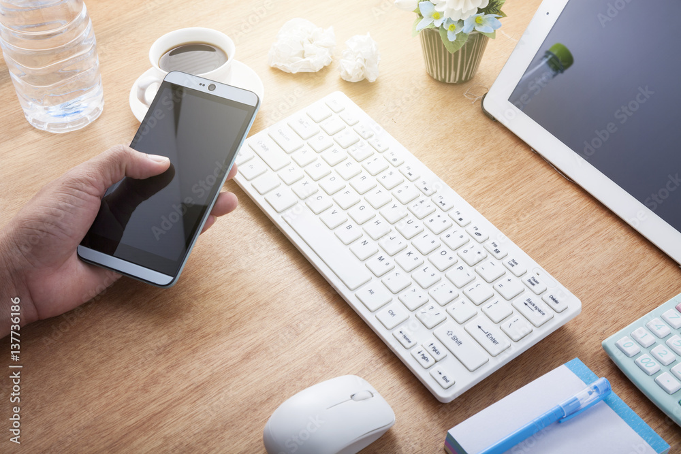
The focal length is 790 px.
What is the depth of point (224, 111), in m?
0.620
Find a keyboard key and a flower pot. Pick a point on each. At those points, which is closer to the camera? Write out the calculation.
Keyboard key: at (328, 249), depth ≈ 60.0 cm
Flower pot: at (454, 60), depth ≈ 71.0 cm
Comparison: 60.0 < 71.0
Closer to the camera: keyboard key
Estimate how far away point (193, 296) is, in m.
0.588
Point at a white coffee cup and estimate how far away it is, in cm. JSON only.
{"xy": [178, 41], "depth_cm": 69.0}
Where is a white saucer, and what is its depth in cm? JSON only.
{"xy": [234, 79], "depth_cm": 71.3}
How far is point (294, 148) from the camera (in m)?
0.655
